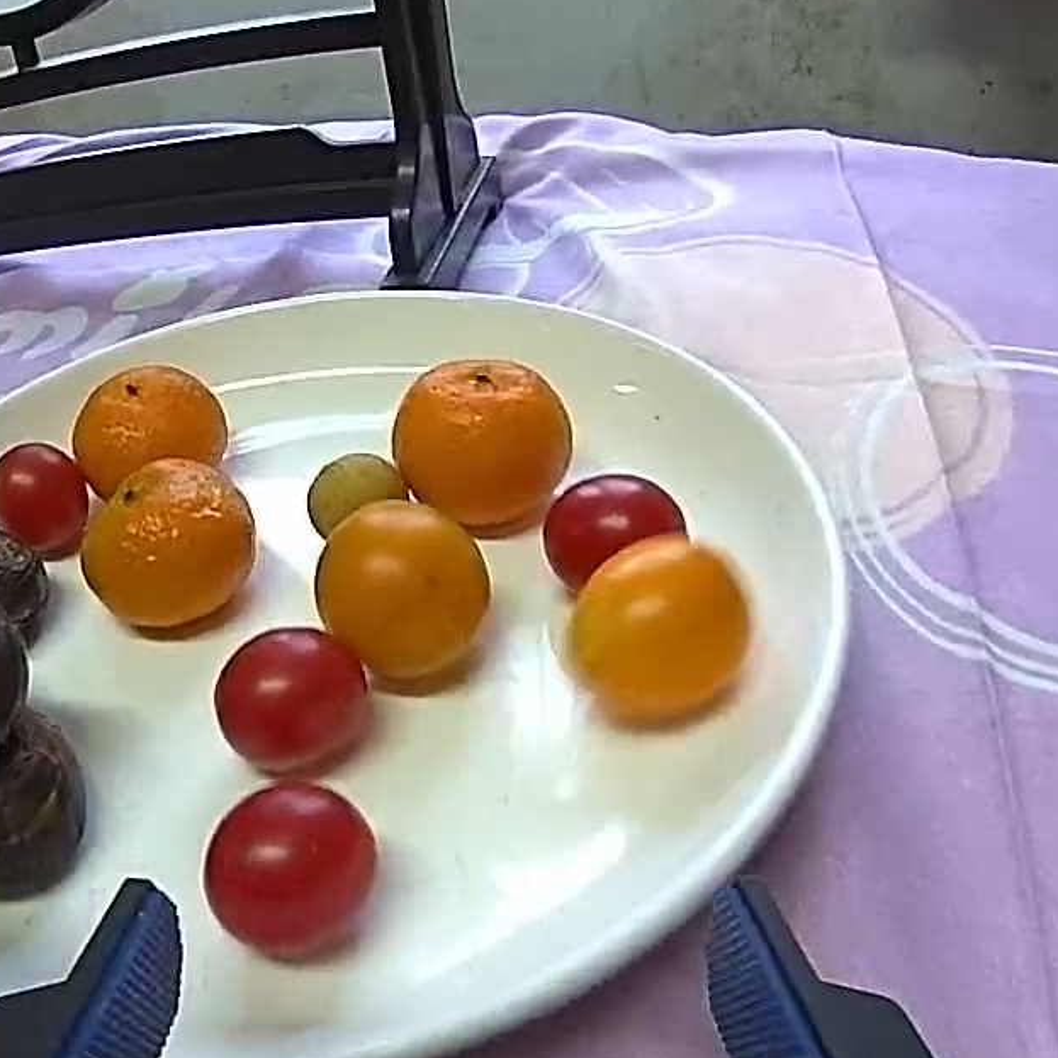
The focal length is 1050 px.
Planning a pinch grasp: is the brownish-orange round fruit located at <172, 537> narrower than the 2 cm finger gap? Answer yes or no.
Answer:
No
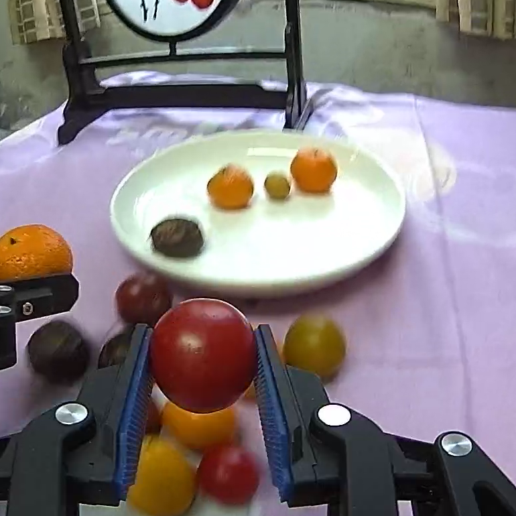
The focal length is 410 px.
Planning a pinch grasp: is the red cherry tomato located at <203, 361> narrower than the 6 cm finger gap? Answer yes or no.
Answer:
Yes
